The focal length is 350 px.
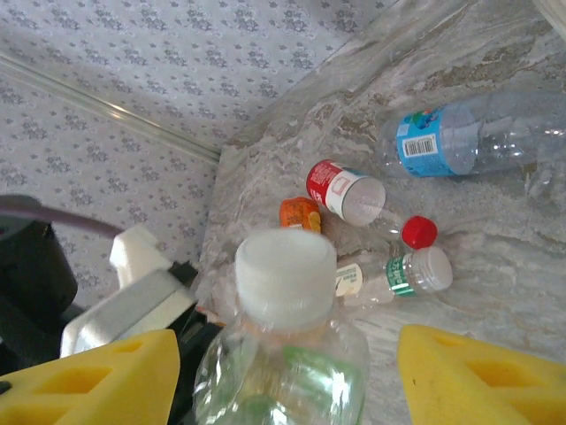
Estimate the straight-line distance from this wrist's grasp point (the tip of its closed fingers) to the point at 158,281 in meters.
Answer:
0.072

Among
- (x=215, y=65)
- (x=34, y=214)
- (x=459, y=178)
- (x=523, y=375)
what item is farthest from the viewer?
(x=215, y=65)

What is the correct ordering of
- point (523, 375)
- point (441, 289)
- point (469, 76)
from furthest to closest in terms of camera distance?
point (469, 76)
point (441, 289)
point (523, 375)

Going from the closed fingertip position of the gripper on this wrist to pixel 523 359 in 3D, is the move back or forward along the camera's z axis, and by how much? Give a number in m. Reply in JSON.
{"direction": "back", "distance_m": 0.024}

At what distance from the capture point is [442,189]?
14.72 inches

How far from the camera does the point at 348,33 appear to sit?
60.8cm

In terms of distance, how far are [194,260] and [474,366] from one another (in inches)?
35.01

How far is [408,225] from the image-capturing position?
1.110 feet

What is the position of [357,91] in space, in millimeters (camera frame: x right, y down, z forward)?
(118, -195, 553)

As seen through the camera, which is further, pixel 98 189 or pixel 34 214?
pixel 98 189

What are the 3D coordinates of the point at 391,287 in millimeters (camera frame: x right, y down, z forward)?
(104, 72, 335)

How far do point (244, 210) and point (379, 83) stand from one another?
14.71 inches

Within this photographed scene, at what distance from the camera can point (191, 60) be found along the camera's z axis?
2.316 feet

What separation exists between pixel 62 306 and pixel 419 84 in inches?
17.86

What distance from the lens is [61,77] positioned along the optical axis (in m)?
0.788

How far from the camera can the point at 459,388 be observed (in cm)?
6.3

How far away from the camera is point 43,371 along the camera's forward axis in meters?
0.068

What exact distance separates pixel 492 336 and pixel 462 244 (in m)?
0.087

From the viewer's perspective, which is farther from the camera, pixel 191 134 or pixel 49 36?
pixel 191 134

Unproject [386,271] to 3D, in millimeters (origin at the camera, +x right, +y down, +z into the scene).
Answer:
(100, 58, 340)

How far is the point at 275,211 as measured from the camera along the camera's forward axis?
64.0cm

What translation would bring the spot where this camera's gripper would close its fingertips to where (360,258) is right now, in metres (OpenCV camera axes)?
(0.095, 0.022, 0.345)

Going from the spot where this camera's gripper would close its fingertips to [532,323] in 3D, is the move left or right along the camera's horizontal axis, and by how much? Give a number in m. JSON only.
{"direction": "right", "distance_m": 0.196}

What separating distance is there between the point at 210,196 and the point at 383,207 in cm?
64.8

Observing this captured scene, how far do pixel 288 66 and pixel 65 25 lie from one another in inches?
17.17

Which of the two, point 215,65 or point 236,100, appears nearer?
point 215,65

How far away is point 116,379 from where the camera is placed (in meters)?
0.064
